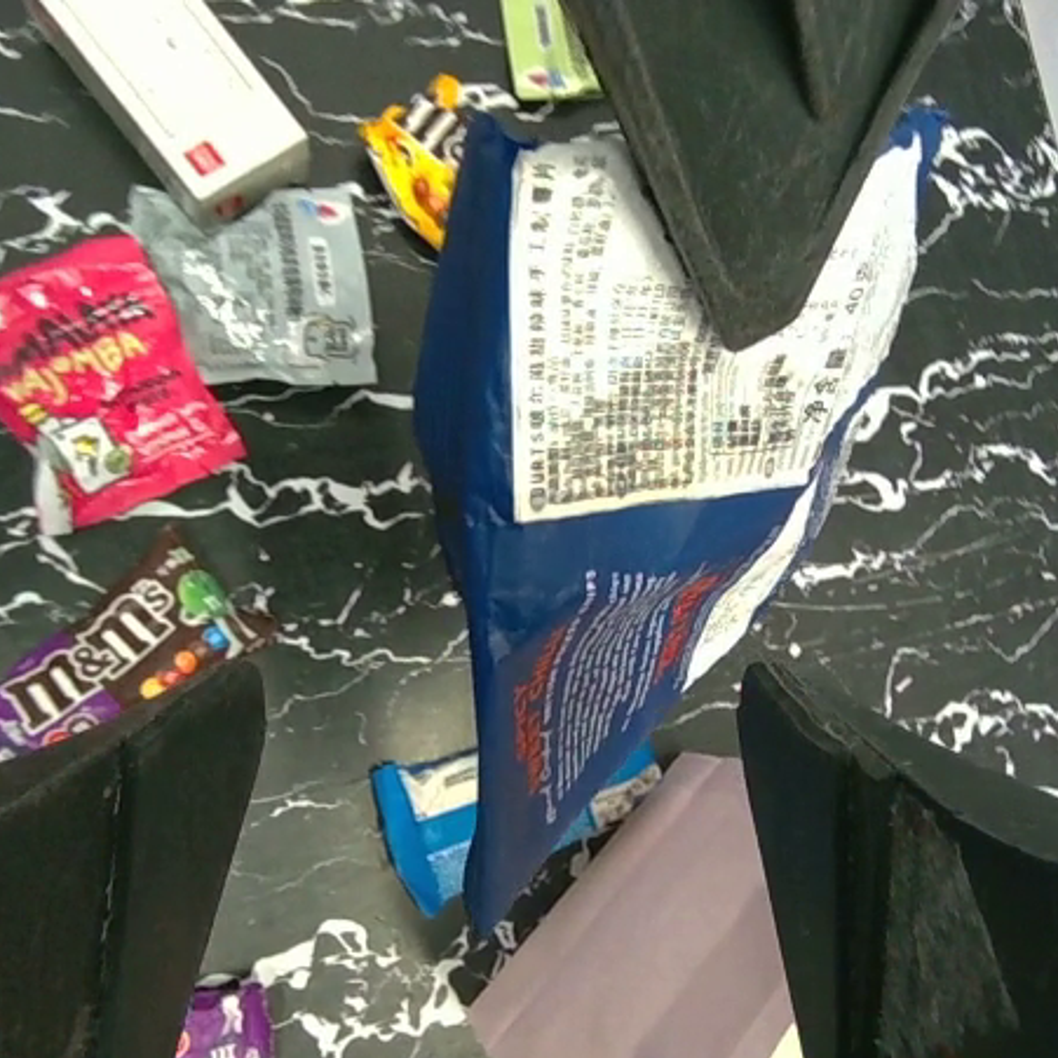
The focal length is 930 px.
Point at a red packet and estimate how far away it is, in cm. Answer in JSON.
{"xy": [69, 350], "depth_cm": 36.5}
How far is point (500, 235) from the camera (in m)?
0.130
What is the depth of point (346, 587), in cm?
40.0
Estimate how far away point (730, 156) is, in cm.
12.3
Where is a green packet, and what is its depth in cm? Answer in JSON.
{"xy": [547, 57], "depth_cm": 44.9}
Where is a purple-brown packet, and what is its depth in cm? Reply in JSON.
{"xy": [167, 622], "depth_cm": 35.8}
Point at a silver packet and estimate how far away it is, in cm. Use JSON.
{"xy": [266, 287], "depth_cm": 37.9}
